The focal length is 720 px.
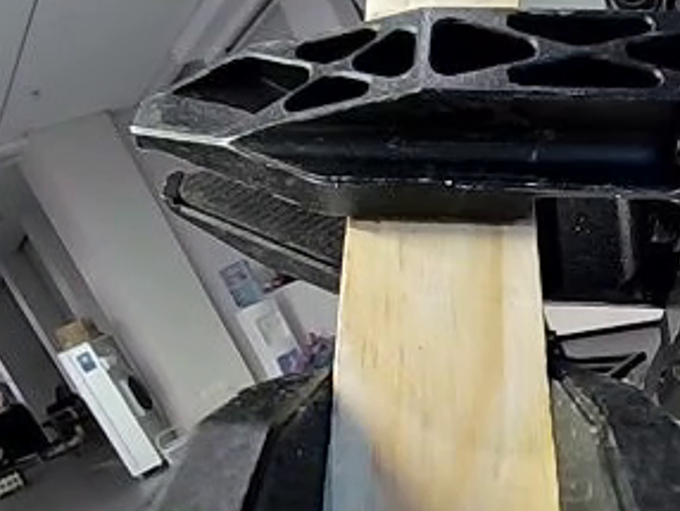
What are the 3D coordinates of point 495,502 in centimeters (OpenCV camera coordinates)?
(1.8, 2.9, 8.1)

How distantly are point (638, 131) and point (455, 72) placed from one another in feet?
0.096

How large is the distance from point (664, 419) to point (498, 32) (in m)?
0.061

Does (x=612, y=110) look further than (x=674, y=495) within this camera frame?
Yes

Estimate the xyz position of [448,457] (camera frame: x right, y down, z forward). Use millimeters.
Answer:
(13, 25, 85)

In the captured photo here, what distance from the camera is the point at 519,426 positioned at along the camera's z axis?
86 mm

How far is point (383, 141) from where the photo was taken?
0.103 metres

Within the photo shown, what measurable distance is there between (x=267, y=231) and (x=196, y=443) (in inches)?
2.25

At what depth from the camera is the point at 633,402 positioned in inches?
3.02

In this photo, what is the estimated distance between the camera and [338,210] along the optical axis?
0.355 ft

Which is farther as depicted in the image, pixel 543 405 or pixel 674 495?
pixel 543 405

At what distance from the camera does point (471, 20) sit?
0.108m

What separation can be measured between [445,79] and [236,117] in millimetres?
31

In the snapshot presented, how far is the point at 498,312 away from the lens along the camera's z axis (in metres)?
0.093

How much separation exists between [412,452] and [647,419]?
0.028m

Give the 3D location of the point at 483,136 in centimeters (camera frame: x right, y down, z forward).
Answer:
(2.0, -1.7, 10.1)

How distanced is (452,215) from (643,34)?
3.7cm

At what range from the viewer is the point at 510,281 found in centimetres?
9.6

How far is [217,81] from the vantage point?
120 mm

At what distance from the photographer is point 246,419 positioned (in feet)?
0.259

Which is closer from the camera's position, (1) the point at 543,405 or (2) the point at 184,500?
(2) the point at 184,500
